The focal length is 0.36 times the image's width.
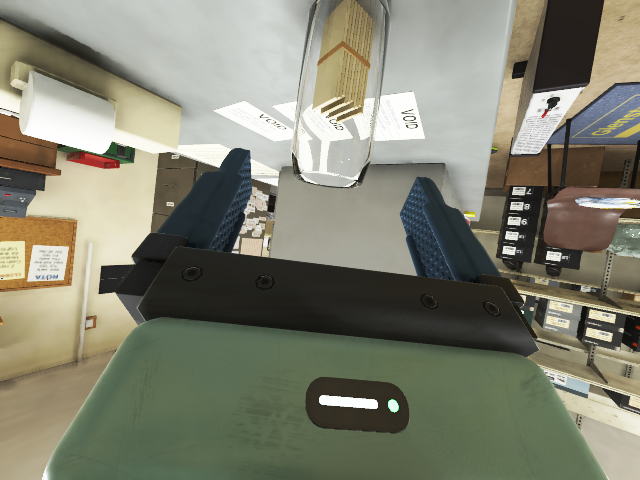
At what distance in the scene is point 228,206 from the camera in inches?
3.99

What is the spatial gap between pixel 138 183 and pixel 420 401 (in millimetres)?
3205

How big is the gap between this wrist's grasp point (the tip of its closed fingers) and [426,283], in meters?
0.094

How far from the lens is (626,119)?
1.477 m

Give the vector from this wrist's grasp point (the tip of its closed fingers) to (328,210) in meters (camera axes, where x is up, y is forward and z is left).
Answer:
(0.038, 0.451, -0.014)

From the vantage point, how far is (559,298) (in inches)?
76.37

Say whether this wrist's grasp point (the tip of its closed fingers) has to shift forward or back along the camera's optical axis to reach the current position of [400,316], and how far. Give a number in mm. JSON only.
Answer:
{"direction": "back", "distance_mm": 89}

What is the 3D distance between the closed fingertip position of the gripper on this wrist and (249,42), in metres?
0.175

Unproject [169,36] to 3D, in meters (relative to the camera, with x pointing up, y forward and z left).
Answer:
(0.187, 0.229, 0.139)

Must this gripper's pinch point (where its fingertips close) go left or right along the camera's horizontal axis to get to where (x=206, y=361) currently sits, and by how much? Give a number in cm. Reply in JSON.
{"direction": "left", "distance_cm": 2.8}

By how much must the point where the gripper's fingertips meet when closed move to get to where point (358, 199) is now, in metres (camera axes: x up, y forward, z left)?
(0.058, 0.411, -0.080)

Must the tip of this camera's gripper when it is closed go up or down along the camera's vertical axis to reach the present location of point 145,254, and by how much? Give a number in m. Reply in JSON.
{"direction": "down", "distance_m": 0.038}

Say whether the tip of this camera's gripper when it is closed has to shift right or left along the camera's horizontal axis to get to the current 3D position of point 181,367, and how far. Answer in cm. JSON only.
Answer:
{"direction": "left", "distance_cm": 3.2}

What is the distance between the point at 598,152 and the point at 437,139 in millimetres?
2480

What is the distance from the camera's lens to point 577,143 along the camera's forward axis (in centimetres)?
185.3

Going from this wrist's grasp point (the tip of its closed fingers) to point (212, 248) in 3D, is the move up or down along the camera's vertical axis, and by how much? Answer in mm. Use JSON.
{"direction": "down", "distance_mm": 37}

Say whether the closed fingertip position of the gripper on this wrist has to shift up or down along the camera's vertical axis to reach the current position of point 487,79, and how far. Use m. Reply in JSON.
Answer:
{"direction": "up", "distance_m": 0.114}

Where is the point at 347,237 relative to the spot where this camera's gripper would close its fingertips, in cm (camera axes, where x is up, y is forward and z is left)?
(-2.8, 42.2, -5.6)

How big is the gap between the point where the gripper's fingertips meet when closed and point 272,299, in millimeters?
104

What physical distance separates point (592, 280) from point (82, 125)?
4.910 metres
